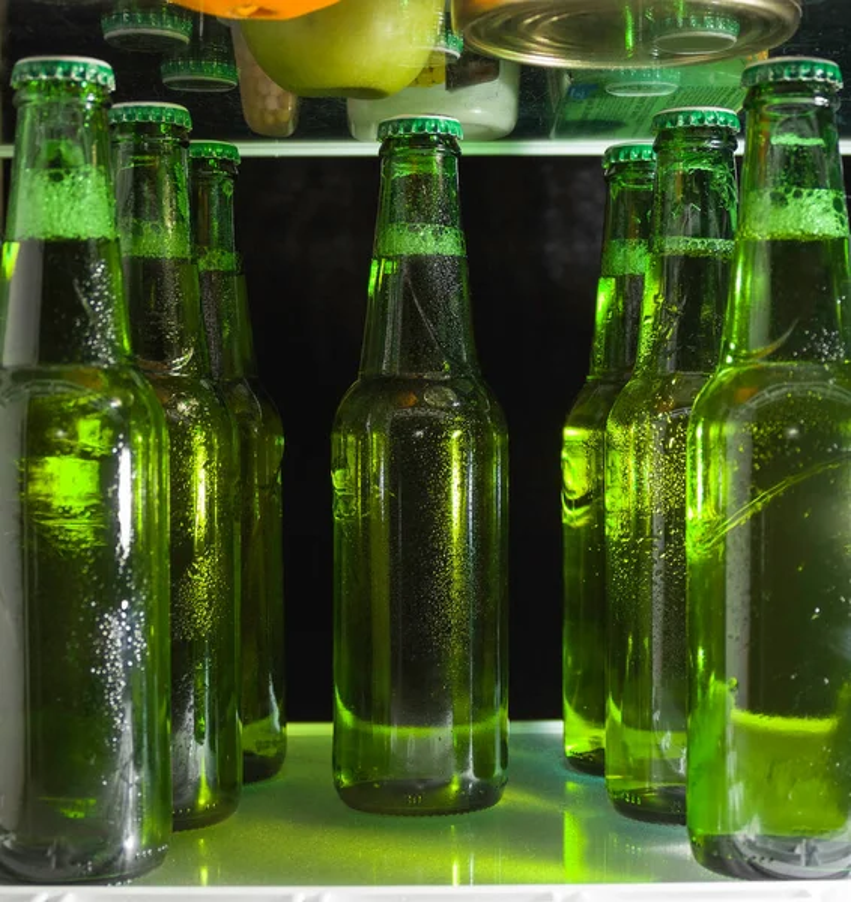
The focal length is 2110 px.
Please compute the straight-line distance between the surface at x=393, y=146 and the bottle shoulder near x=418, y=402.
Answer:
91 millimeters
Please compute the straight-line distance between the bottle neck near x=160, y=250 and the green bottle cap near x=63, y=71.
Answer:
99 millimeters
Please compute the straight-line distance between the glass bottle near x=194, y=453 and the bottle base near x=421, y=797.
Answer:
140 millimeters
